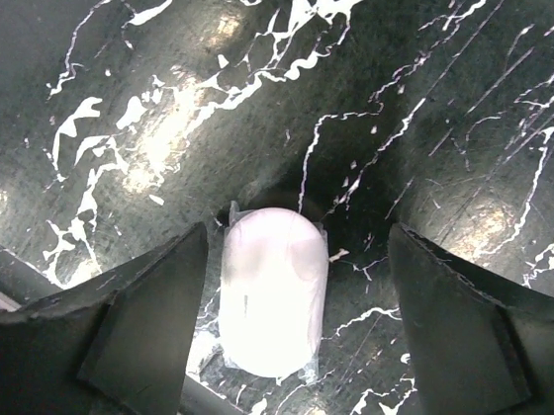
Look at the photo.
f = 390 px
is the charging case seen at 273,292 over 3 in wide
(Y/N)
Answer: N
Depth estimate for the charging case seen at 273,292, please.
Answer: Approx. 13.1 cm
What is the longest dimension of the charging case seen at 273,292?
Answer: Approx. 6.4 cm
